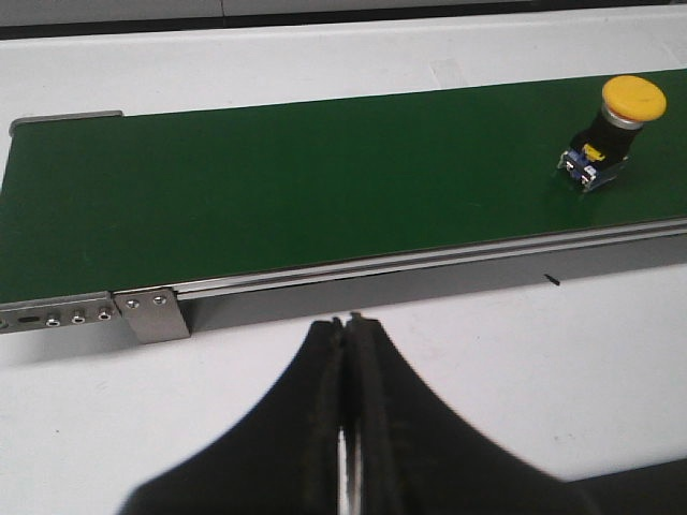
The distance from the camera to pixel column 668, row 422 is 35.7 cm.
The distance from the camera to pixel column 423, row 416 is 7.6 cm.
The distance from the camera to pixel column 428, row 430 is 7.2 cm.
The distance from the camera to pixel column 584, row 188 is 37.3 cm.
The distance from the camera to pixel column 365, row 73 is 54.3 cm.
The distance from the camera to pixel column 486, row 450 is 6.7 cm.
